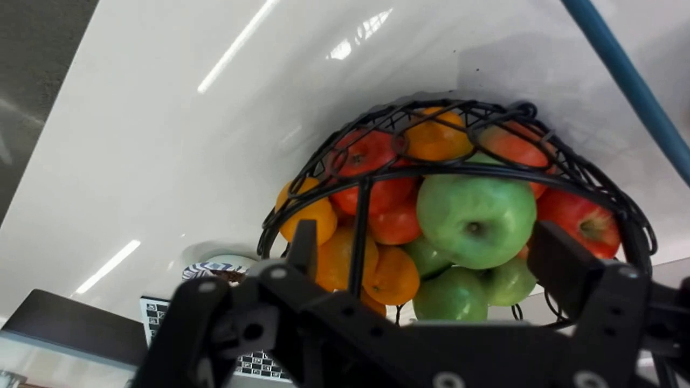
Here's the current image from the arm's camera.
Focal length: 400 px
If image x increased to the left instead, would the x of the light-green apple at <509, 281> minus the x of the orange at <391, 286> be positive or negative?
negative
With the camera turned upside down around its lens axis, which side of the red apple at <583, 219> would the green apple at <475, 209> be on, right or left?
right
If y increases upward from the bottom of the image, is the y of the light-green apple at <509, 281> minus the y of the red apple at <583, 219> negative or positive?
negative
Looking at a see-through print of this image from behind, is the green apple at <475, 209> to the right or left of the red apple at <583, 219>?
right
Which way, left or right, should you tell someone standing in front of the camera and facing it to turn so the light-green apple at <509, 281> is straight ahead?
left
With a gradient filter shading the lower part of the frame, which of the green apple at <475, 209> or the light-green apple at <509, 281> receives heavier shading?
the light-green apple
